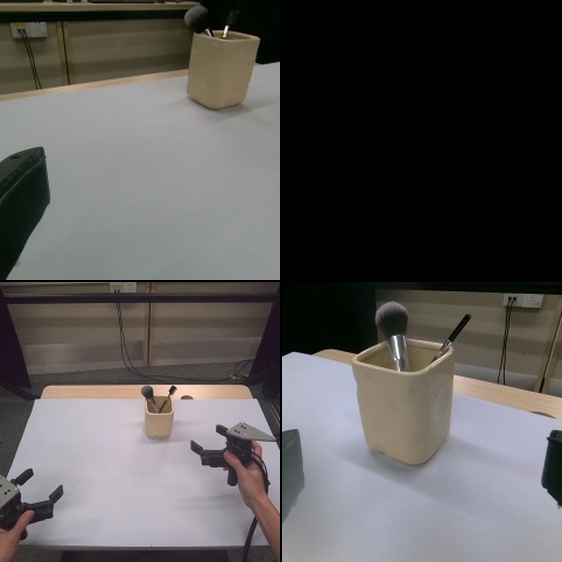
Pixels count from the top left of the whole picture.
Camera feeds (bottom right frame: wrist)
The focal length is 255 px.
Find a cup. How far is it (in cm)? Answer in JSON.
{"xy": [406, 406], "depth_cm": 22.2}
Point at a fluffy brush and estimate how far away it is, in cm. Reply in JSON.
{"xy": [391, 330], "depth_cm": 26.4}
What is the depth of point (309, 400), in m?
0.406
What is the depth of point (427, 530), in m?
0.210
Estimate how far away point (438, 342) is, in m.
1.547
